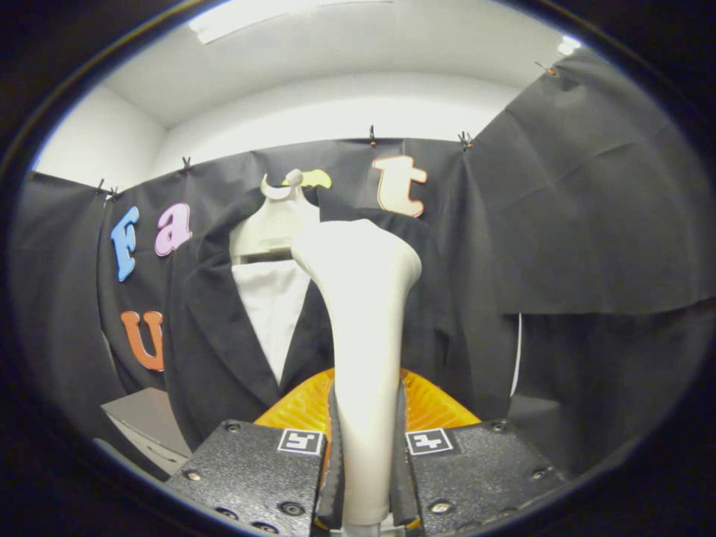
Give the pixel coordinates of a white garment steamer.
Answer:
(364, 328)

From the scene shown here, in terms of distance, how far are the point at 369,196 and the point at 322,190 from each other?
21.47 inches

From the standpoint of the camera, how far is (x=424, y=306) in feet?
0.880

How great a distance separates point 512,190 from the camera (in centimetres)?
60.1

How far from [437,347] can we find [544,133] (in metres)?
0.668

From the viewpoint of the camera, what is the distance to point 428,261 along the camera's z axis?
0.291 metres

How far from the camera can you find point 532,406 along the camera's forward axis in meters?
0.556

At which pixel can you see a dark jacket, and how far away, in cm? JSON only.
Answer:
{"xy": [215, 351], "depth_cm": 22.8}

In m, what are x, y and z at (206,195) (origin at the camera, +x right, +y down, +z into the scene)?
(-0.590, -0.325, 0.749)

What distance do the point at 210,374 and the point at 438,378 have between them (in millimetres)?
285

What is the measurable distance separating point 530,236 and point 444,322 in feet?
1.656

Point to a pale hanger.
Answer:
[274, 220]

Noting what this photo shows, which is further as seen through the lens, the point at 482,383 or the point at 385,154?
the point at 385,154

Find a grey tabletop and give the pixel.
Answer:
[144, 424]

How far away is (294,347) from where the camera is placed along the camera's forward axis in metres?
0.238

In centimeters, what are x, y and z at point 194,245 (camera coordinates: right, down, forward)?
(-23.6, -3.9, 28.5)

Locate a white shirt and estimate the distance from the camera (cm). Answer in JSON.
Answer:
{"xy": [272, 309], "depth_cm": 26.4}

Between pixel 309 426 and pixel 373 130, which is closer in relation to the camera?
pixel 309 426

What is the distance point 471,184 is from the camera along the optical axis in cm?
84.0

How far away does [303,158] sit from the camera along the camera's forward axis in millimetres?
808

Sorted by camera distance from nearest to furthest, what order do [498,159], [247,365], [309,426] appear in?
[309,426]
[247,365]
[498,159]

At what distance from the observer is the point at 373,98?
967 millimetres
